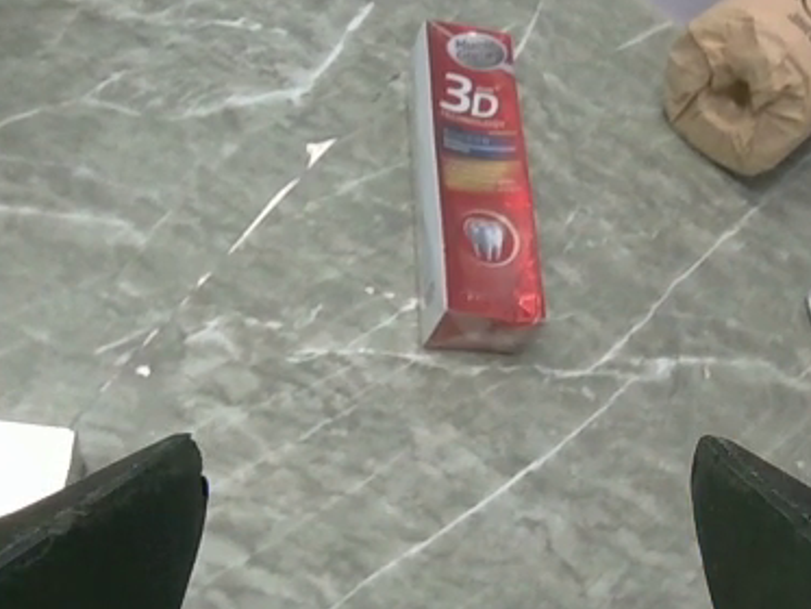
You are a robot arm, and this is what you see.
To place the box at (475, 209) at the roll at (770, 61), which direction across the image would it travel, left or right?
right
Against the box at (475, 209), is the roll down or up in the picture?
up
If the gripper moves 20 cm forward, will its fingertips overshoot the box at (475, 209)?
no
